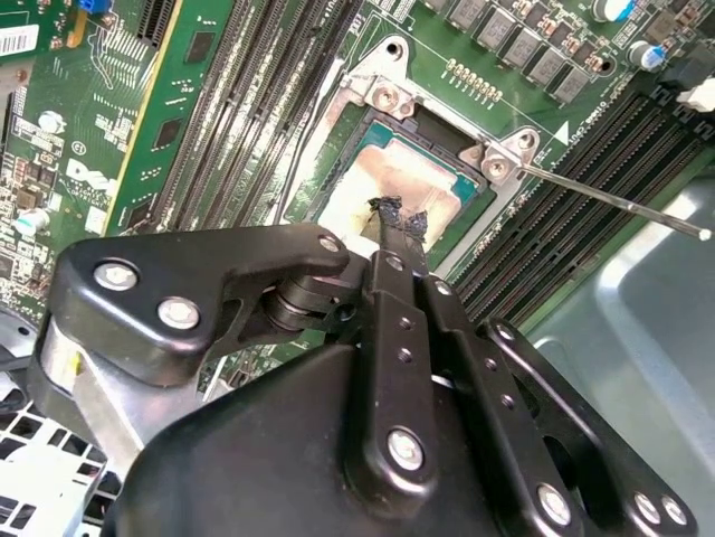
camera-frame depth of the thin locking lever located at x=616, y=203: 0.115 m
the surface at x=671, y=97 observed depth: 0.135 m
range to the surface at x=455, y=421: 0.083 m
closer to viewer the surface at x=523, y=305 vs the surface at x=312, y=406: The surface at x=312, y=406
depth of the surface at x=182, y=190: 0.166 m
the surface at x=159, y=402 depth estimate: 0.067 m
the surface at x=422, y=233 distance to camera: 0.155 m
